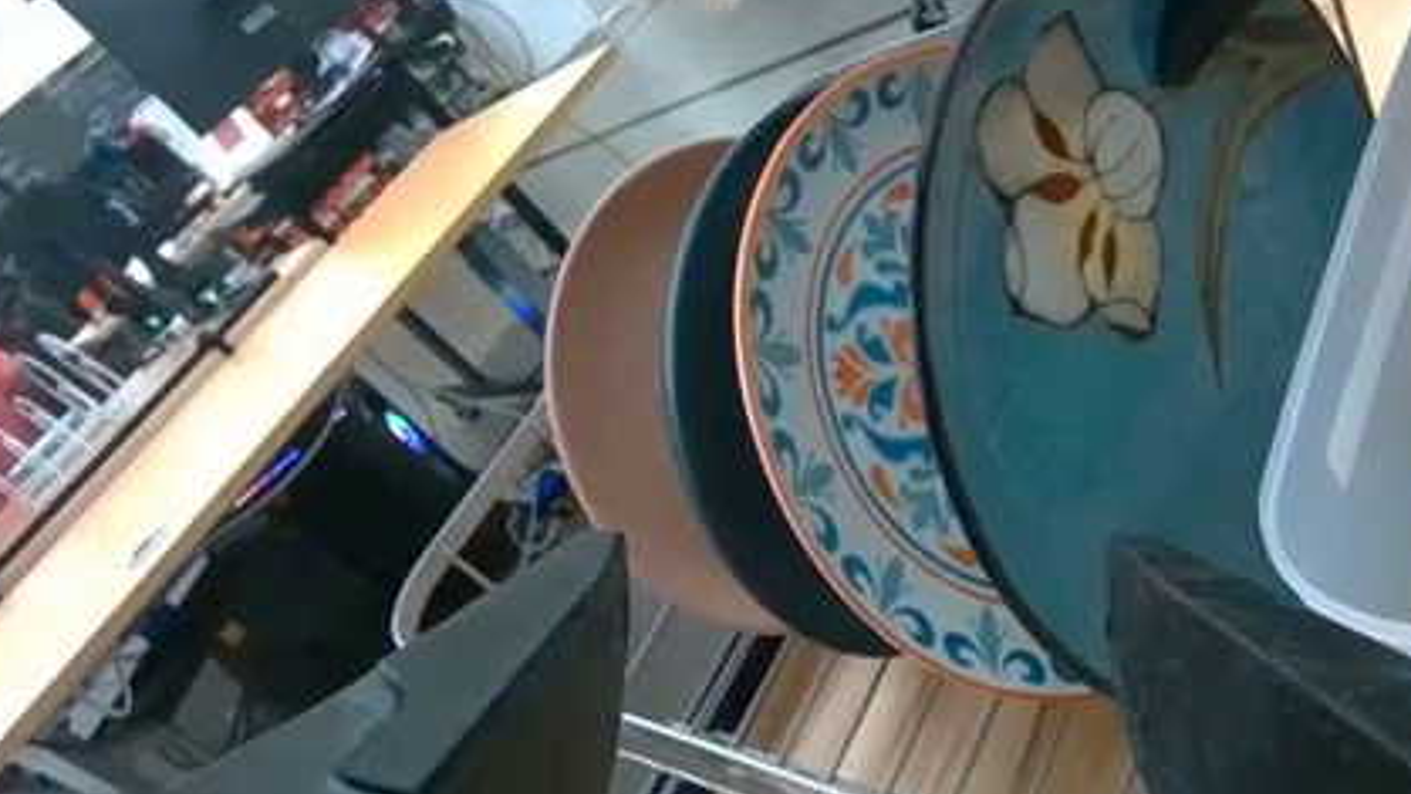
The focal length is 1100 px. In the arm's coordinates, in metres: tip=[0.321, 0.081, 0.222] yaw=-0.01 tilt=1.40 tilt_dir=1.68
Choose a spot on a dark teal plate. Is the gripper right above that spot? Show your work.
Dark teal plate: at (710, 410)
Where the gripper would land: below the image
Gap right in the image ≈ -0.076 m
Gap up in the image ≈ 0.174 m
Image right, in the arm's axes = (cos(yaw), sin(yaw)) = (cos(-0.01), sin(-0.01)) = (1.000, -0.010)
Image up, in the arm's axes = (-sin(yaw), cos(yaw)) = (0.010, 1.000)
Move = gap right · image right + gap up · image up = -0.076 · (1.000, -0.010) + 0.174 · (0.010, 1.000) = (-0.074, 0.175) m
New position = tip + move = (0.321, 0.081) + (-0.074, 0.175) = (0.247, 0.256) m
Distance to move = √((-0.074)² + 0.175²) = 0.190 m
Lined up (within 0.02 m)? 0.190 ≥ 0.02, so no
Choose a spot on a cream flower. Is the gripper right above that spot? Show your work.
Cream flower: at (1132, 275)
Where the gripper would land: below the image
Gap right in the image ≈ 0.040 m
Gap up in the image ≈ 0.173 m
Image right, in the arm's axes = (cos(yaw), sin(yaw)) = (cos(-0.01), sin(-0.01)) = (1.000, -0.010)
Image up, in the arm's axes = (-sin(yaw), cos(yaw)) = (0.010, 1.000)
Move = gap right · image right + gap up · image up = 0.040 · (1.000, -0.010) + 0.173 · (0.010, 1.000) = (0.042, 0.173) m
New position = tip + move = (0.321, 0.081) + (0.042, 0.173) = (0.363, 0.254) m
Distance to move = √(0.042² + 0.173²) = 0.178 m
Lined up (within 0.02 m)? 0.178 ≥ 0.02, so no
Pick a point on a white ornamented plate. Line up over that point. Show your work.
White ornamented plate: at (845, 342)
Where the gripper would land: below the image
Gap right in the image ≈ -0.036 m
Gap up in the image ≈ 0.187 m
Image right, in the arm's axes = (cos(yaw), sin(yaw)) = (cos(-0.01), sin(-0.01)) = (1.000, -0.010)
Image up, in the arm's axes = (-sin(yaw), cos(yaw)) = (0.010, 1.000)
Move = gap right · image right + gap up · image up = -0.036 · (1.000, -0.010) + 0.187 · (0.010, 1.000) = (-0.034, 0.187) m
New position = tip + move = (0.321, 0.081) + (-0.034, 0.187) = (0.287, 0.268) m
Distance to move = √((-0.034)² + 0.187²) = 0.190 m
Lined up already (within 0.02 m)? 0.190 ≥ 0.02, so no
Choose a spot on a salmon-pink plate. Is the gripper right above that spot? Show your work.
Salmon-pink plate: at (609, 376)
Where the gripper would land: below the image
Gap right in the image ≈ -0.124 m
Gap up in the image ≈ 0.239 m
Image right, in the arm's axes = (cos(yaw), sin(yaw)) = (cos(-0.01), sin(-0.01)) = (1.000, -0.010)
Image up, in the arm's axes = (-sin(yaw), cos(yaw)) = (0.010, 1.000)
Move = gap right · image right + gap up · image up = -0.124 · (1.000, -0.010) + 0.239 · (0.010, 1.000) = (-0.122, 0.240) m
New position = tip + move = (0.321, 0.081) + (-0.122, 0.240) = (0.199, 0.321) m
Distance to move = √((-0.122)² + 0.240²) = 0.269 m
Lined up (within 0.02 m)? 0.269 ≥ 0.02, so no
